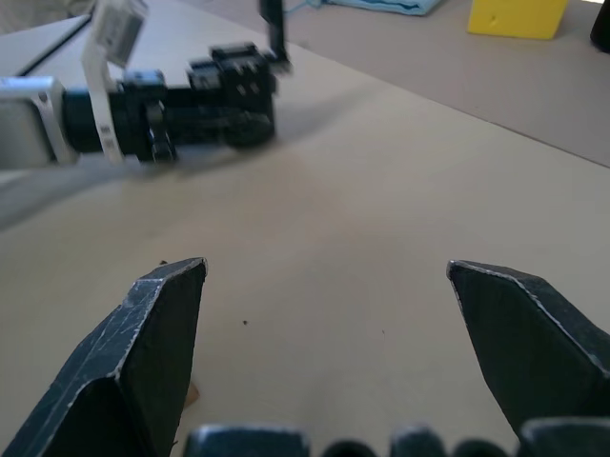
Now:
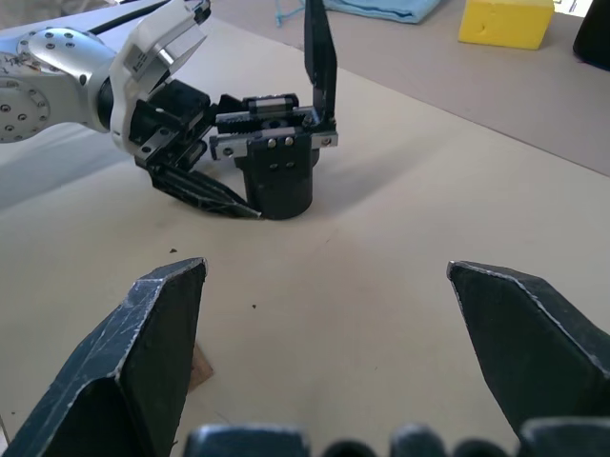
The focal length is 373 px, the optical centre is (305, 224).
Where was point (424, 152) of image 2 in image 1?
[425, 149]
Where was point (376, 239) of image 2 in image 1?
[368, 242]
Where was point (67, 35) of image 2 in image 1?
moved
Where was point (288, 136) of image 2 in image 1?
moved
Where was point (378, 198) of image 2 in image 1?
[373, 198]
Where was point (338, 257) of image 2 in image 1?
[327, 262]
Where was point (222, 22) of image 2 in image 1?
[224, 18]
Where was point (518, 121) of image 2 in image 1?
[528, 115]
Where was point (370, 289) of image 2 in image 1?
[359, 297]
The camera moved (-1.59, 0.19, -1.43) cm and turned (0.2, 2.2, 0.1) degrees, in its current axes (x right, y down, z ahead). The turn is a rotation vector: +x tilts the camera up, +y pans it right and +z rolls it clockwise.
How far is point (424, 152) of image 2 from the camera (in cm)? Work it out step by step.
Match in image 1: (425, 149)
Lens distortion: small
Corrected for the turn = (425, 149) rotated by (-0.2, -2.2, -0.1) degrees = (409, 151)
Disparity in x = 409 - 424 = -15 px
Pixels from centre = 409 - 305 = 104 px
Depth = (focal length * move right - pixels from centre * move ahead) / disparity = (373 * (-1.59) - 104 * (-1.43)) / (-15) = (-593.07 - (-148.72)) / (-15) = -444.35 / (-15) = 29.6 cm
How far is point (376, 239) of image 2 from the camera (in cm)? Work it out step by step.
Match in image 1: (368, 242)
Lens distortion: small
Corrected for the turn = (368, 242) rotated by (-0.2, -2.2, -0.1) degrees = (353, 243)
Disparity in x = 353 - 376 = -23 px
Pixels from centre = 353 - 305 = 48 px
Depth = (focal length * move right - pixels from centre * move ahead) / disparity = (373 * (-1.59) - 48 * (-1.43)) / (-23) = (-593.07 - (-68.64)) / (-23) = -524.43 / (-23) = 22.8 cm
